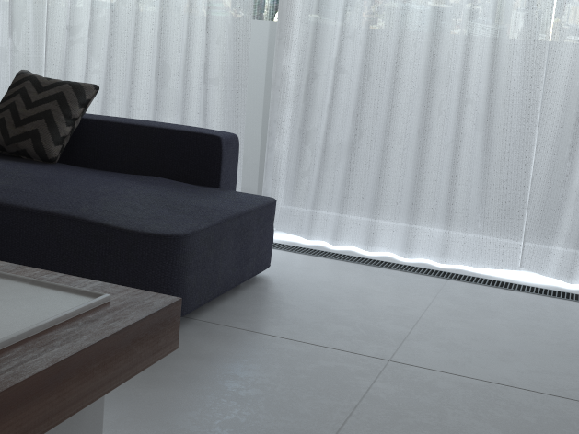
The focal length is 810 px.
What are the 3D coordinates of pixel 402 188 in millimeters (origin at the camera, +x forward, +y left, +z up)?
(3526, -489, 126)

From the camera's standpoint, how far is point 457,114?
336 centimetres

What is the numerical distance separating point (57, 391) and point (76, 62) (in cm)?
309

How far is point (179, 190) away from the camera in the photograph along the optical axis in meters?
2.87

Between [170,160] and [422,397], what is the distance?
1533 mm

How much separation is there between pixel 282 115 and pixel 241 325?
1.40 metres

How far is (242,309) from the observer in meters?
2.62

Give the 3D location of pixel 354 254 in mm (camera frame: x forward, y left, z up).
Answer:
(3551, -284, -161)

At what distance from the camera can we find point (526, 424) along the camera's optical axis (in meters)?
1.96

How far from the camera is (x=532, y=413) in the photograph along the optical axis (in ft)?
6.65

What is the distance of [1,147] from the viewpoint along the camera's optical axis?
320cm

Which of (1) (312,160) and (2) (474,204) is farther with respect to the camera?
(1) (312,160)

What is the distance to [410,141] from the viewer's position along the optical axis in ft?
11.4

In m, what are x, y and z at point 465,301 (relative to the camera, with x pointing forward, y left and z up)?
(2.97, -0.64, -0.30)

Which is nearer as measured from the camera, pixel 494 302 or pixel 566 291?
pixel 494 302

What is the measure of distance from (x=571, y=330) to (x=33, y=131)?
2.10m

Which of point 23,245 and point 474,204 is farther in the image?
point 474,204

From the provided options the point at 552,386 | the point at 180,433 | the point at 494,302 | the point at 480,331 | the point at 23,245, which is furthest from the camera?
the point at 494,302

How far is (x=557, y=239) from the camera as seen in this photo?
3.30 metres

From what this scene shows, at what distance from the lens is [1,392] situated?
1058 mm

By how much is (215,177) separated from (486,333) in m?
1.16

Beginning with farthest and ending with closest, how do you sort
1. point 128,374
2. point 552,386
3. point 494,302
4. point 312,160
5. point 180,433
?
1. point 312,160
2. point 494,302
3. point 552,386
4. point 180,433
5. point 128,374

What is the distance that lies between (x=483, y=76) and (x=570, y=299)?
3.11ft
